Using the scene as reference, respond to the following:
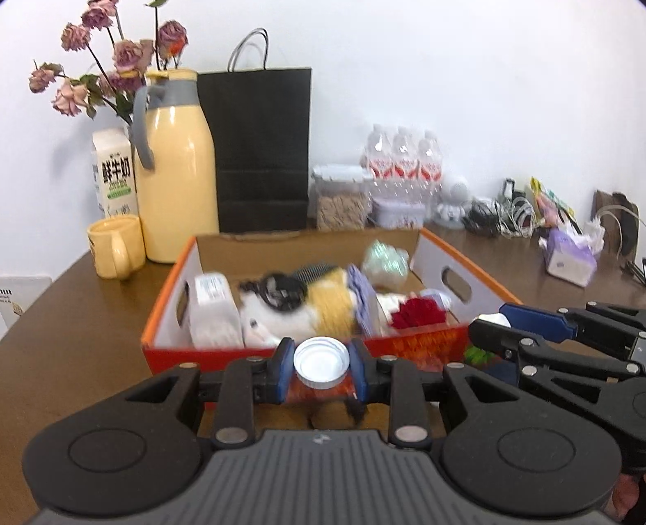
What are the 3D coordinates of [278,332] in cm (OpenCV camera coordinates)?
(-4.0, 6.2, 26.6)

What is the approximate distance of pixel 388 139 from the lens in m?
0.650

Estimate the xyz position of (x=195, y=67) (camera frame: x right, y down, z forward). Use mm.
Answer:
(-282, -437, 540)

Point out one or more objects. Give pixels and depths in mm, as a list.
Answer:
- red cardboard box (423, 345): 225 mm
- yellow thermos (177, 168): 411 mm
- round white screw cap (321, 362): 132 mm

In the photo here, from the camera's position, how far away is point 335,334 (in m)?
0.270

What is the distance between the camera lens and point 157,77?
0.351 meters

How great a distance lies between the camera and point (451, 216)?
0.716 meters

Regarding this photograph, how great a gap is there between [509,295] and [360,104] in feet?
1.782

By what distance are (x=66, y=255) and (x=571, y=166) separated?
1.614 meters

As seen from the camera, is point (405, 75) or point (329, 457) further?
point (405, 75)

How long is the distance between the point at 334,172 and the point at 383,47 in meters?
0.348

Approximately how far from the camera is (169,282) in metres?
0.262

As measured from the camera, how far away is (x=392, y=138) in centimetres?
65.8

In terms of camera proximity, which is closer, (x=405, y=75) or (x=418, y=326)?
(x=418, y=326)

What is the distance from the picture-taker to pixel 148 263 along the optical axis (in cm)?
45.3

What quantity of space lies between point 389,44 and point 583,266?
63.4 centimetres

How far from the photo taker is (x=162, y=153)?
0.389 m

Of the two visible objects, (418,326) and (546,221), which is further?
(546,221)
